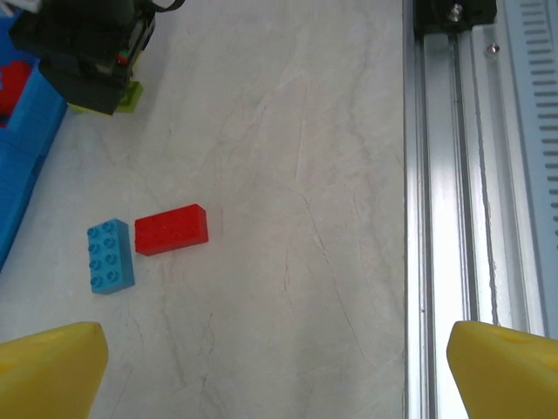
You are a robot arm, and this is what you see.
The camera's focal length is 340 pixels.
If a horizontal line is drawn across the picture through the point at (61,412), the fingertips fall above it.
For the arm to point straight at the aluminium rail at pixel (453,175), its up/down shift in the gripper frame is 1 inch down.
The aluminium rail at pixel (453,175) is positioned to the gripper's right.
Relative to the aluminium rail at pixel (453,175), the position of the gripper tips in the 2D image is lower.
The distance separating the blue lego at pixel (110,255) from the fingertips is 10 inches.
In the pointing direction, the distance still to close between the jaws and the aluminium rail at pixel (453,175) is 8 inches.
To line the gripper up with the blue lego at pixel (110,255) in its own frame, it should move 6 inches to the left and 4 inches down.
